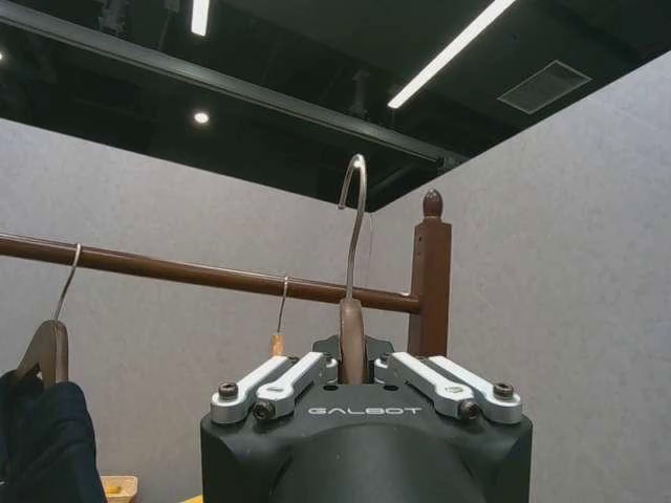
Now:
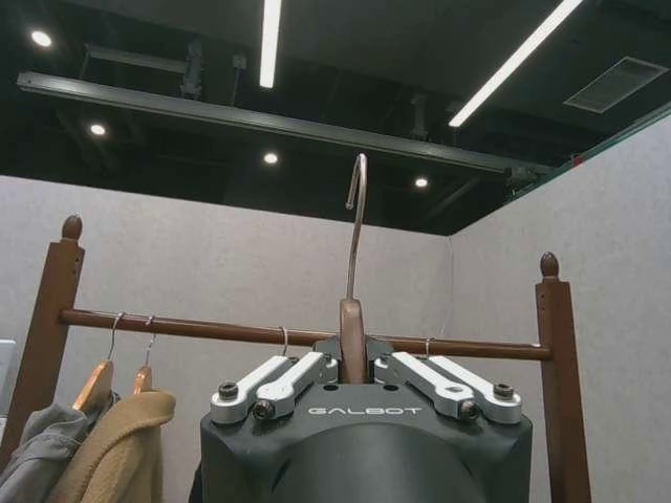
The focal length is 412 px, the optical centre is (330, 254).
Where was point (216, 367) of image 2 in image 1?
[100, 329]
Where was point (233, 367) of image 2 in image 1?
[120, 330]
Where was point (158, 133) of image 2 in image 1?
[75, 72]
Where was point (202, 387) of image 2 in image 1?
[81, 350]
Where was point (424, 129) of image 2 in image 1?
[363, 107]
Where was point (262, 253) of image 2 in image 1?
[168, 208]
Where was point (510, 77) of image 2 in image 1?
[450, 63]
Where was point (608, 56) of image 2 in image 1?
[541, 56]
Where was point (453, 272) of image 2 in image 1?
[371, 250]
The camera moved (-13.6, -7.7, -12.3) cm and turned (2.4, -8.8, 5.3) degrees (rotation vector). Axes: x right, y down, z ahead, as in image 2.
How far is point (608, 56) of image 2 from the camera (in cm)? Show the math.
Match in image 1: (541, 56)
Lens distortion: small
Corrected for the turn = (541, 56) rotated by (-2.4, 8.8, -5.3) degrees = (602, 37)
Disparity in y = 37 − 56 = -19 px
Pixels from centre = 37 − 254 = -217 px
Depth = (focal length × move down − pixels from centre × move ahead) ÷ disparity = (412 × (-7.7) − (-217) × (-12.3)) ÷ (-19) = (-3172.4 − 2669.1) ÷ (-19) = -5841.5 ÷ (-19) = 307.4 cm
